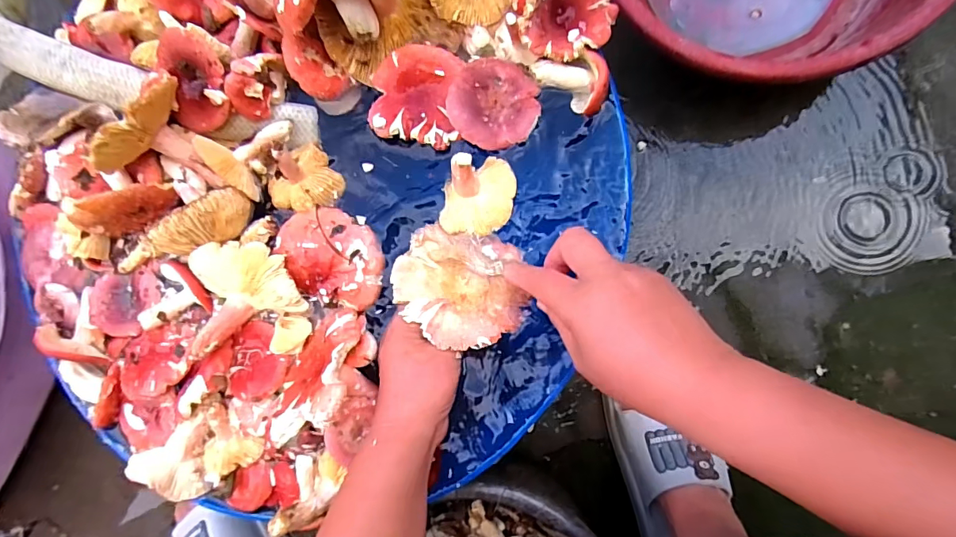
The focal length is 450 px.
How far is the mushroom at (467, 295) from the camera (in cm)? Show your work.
Endpoints: (392, 296), (528, 296)
Actual size ≈ 11.2 cm
Size in pixels = 528 - 392 = 136 px
Depth = focal length × actual size / size in pixels = 450 × 11.2 / 136 = 37.1 cm
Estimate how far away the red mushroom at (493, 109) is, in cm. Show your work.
Endpoints: (445, 105), (541, 105)
Actual size ≈ 7.7 cm
Size in pixels = 541 - 445 = 96 px
Depth = focal length × actual size / size in pixels = 450 × 7.7 / 96 = 36.1 cm
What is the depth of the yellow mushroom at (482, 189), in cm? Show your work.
Endpoints: (495, 157), (478, 237)
Actual size ≈ 6.5 cm
Size in pixels = √((495 - 478)² + (237 - 157)²) = 82 px
Depth = focal length × actual size / size in pixels = 450 × 6.5 / 82 = 35.7 cm
